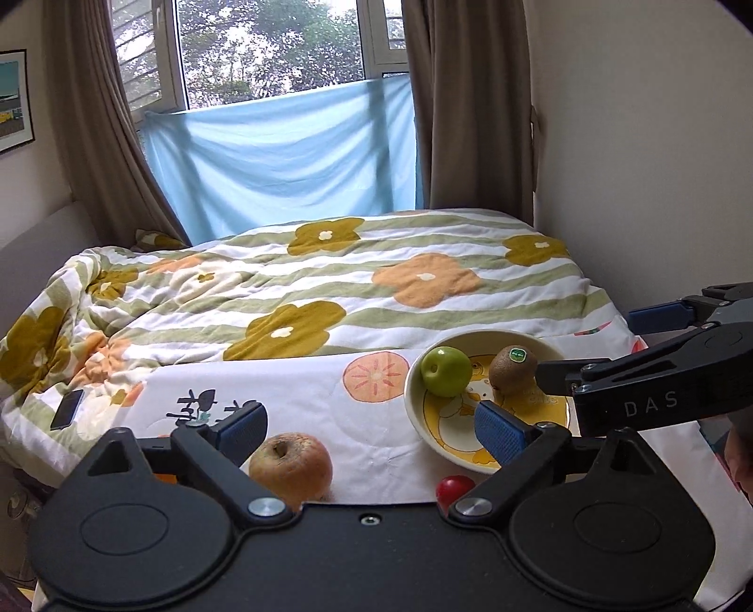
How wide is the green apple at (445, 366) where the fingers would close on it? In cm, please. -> Probably around 5.3 centimetres.
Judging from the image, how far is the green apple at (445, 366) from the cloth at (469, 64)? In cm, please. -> About 133.0 centimetres.
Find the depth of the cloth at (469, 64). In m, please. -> The camera is 1.060 metres from the cloth at (469, 64).
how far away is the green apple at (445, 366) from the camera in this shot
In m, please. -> About 0.348 metres from the camera.
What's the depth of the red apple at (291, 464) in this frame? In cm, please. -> About 26.2 centimetres from the camera.
